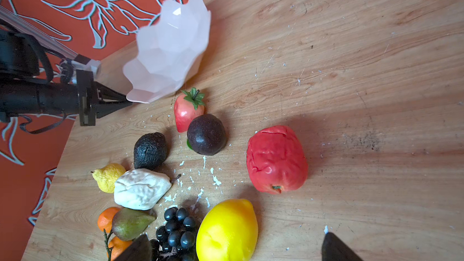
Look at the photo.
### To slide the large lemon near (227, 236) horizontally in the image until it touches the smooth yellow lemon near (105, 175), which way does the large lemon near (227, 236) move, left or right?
left

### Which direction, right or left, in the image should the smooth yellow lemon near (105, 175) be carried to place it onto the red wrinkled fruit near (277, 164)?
right

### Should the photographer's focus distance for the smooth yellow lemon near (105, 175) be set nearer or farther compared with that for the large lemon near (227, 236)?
farther

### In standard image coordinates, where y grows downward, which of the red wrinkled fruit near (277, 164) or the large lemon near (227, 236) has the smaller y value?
the red wrinkled fruit

